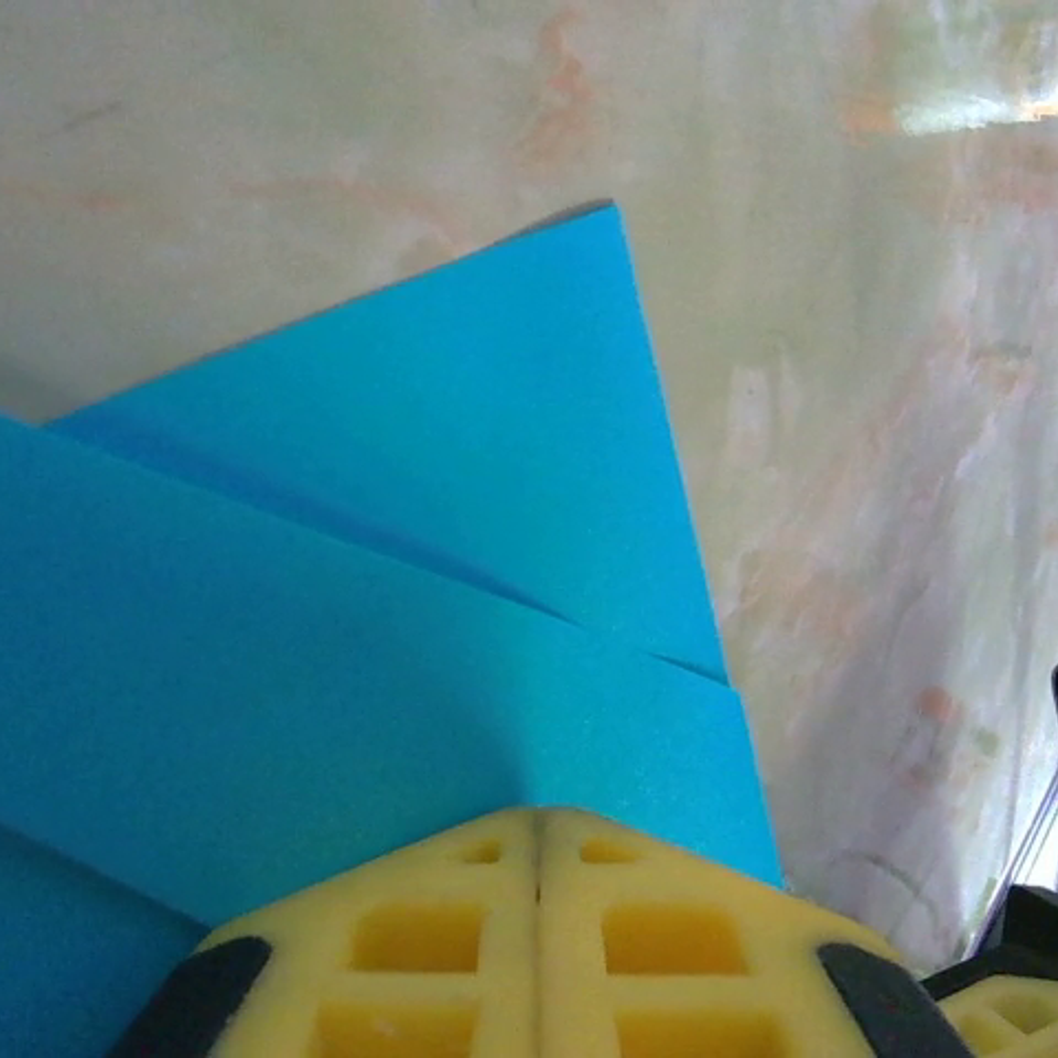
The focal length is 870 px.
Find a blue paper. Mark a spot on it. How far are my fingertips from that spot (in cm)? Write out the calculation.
Where the fingertips would meet: at (539, 799), depth ≈ 9.5 cm
Blue paper: at (463, 419), depth ≈ 7.9 cm
Forward = object depth - fingertip depth = 7.9 - 9.5 = -1.6 cm
Right of the fingertips ≈ -0.7 cm
Down from the fingertips ≈ -4.0 cm
Straight-line distance = √(forward² + right² + down²) = √((-1.6)² + (-0.7)² + (-4.0)²) = 4.4 cm
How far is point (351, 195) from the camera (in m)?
0.07
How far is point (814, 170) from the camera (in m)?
0.12
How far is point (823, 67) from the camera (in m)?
0.12
